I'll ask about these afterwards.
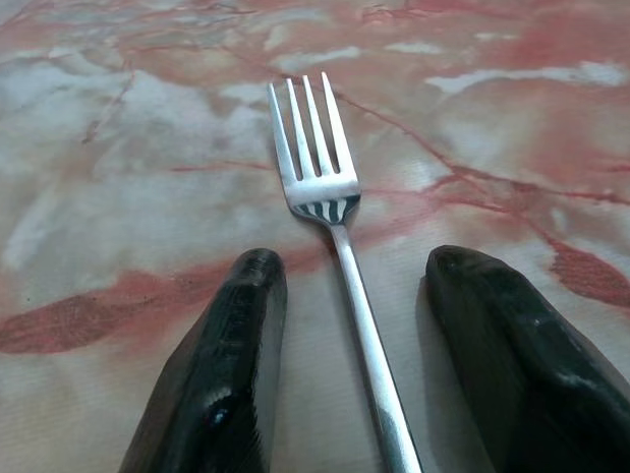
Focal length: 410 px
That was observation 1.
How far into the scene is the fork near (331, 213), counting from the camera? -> 118mm.
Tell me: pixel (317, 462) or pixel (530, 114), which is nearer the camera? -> Pixel (317, 462).
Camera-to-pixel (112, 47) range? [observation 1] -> 186mm.
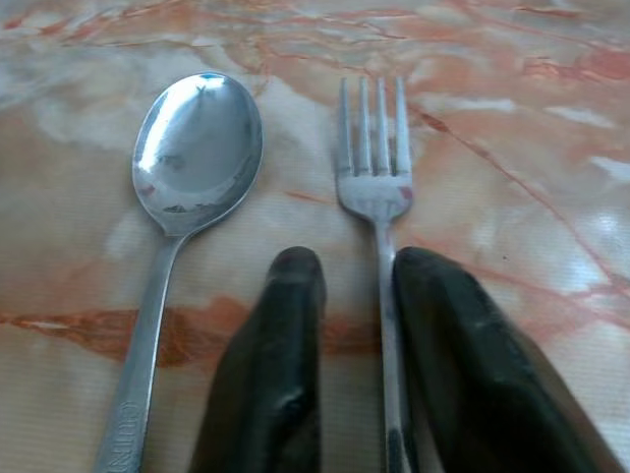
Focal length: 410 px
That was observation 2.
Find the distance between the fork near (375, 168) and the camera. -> 126mm.
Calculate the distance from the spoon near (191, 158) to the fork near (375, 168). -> 54mm.
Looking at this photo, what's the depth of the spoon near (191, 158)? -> 115mm.
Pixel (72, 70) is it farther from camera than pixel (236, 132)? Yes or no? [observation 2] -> Yes.
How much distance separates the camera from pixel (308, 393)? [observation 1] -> 89mm.
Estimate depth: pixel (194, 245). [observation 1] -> 117mm.
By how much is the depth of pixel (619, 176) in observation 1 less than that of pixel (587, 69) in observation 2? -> 37mm.
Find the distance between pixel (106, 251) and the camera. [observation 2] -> 111mm.
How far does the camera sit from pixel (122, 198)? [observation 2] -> 123mm.
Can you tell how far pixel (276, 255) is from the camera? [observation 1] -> 110mm.
